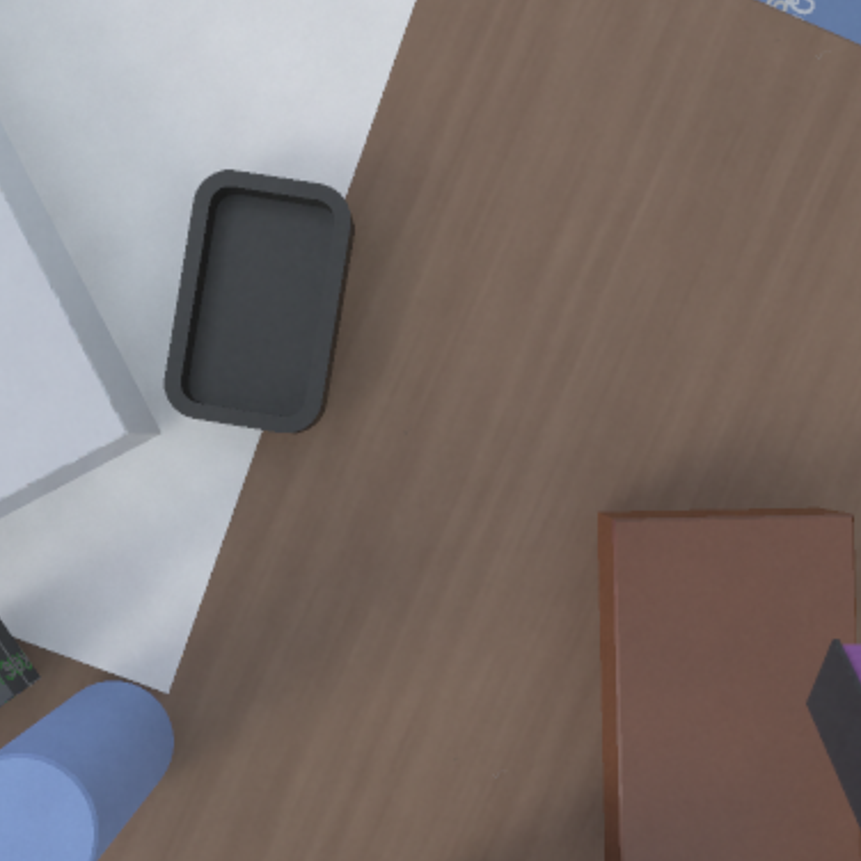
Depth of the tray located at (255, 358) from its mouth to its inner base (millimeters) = 8
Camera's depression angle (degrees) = 90
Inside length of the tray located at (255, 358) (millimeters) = 61
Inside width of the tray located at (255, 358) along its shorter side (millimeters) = 35
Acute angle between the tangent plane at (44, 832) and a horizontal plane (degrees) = 0
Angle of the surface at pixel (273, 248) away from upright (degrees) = 90
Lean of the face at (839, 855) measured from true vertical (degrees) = 90
